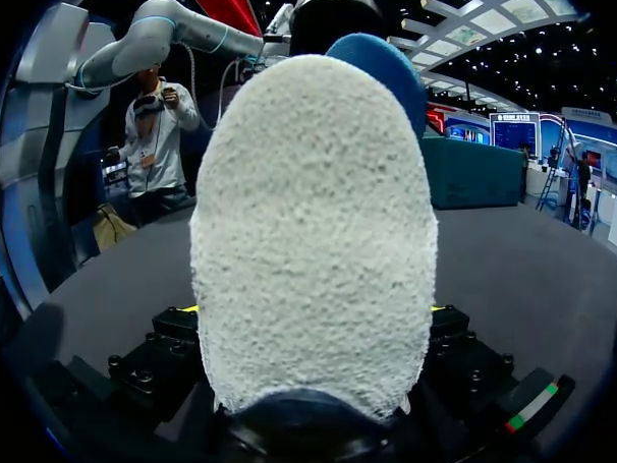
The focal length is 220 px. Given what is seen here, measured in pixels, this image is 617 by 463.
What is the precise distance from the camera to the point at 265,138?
0.05 m

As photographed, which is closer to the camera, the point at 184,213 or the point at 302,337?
the point at 302,337

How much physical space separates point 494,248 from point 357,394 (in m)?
0.28

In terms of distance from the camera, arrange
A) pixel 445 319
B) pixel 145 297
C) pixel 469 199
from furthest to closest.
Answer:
pixel 469 199 → pixel 145 297 → pixel 445 319

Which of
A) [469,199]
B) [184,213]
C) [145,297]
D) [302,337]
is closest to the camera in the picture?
[302,337]

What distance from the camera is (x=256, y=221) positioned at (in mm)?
48

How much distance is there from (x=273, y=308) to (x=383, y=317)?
2.5 cm

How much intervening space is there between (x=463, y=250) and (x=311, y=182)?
0.25 metres

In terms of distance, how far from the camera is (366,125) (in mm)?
45

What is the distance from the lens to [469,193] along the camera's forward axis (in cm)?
35.0

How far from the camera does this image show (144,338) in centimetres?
11.3

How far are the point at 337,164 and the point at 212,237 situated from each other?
0.04 metres

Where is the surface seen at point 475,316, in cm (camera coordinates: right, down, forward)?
(12.7, 6.7, 11.8)

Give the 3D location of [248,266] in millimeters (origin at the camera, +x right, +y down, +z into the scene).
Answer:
(-13, 8, 47)

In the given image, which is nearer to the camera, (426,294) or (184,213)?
(426,294)

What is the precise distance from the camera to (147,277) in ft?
0.63

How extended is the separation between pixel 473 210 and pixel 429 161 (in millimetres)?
142

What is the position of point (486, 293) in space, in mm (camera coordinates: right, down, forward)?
(157, 58, 137)

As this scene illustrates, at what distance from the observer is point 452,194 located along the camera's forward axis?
1.153 ft

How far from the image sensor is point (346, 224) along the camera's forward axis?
4.6 centimetres

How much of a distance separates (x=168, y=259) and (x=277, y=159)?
0.26m

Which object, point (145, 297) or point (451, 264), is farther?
point (451, 264)

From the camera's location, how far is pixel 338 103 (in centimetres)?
4.4
